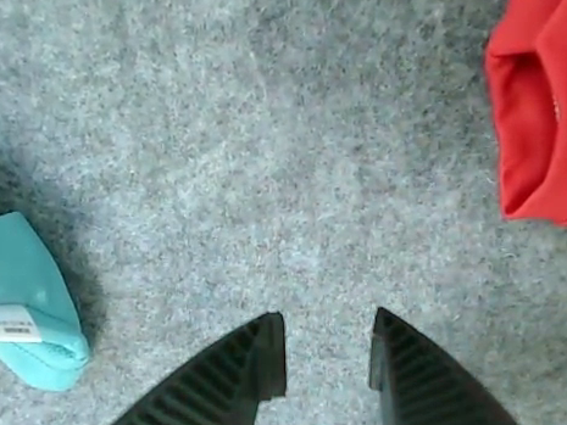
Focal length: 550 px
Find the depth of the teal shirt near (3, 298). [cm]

15.5 cm.

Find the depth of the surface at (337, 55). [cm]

16.1 cm.

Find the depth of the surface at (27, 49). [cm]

16.2 cm.

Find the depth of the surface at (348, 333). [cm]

19.6 cm.

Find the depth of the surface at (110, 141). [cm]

17.2 cm.

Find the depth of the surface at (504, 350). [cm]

19.9 cm.

